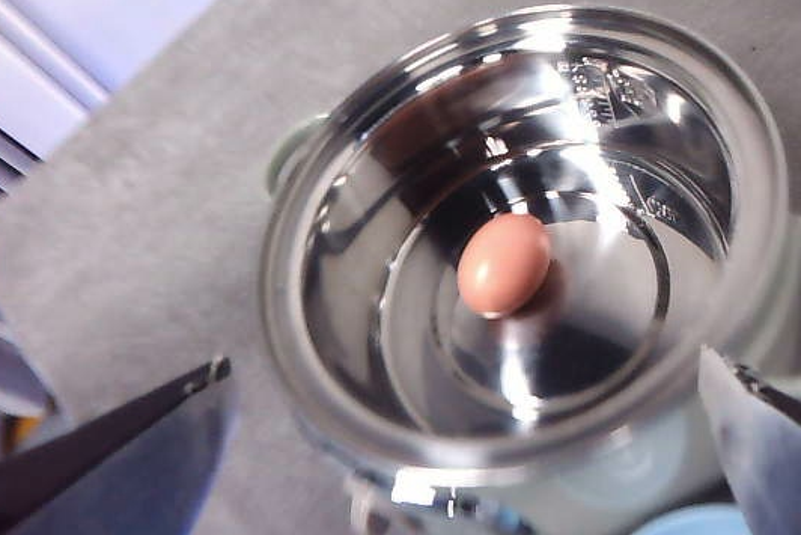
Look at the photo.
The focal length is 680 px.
How wide must the gripper open to fit around the exposed egg at (x=505, y=264)? (in centimeters) Return JSON. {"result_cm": 4.4}
What is the depth value of the exposed egg at (x=505, y=264)? (in centimeters) Return JSON. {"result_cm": 33.5}
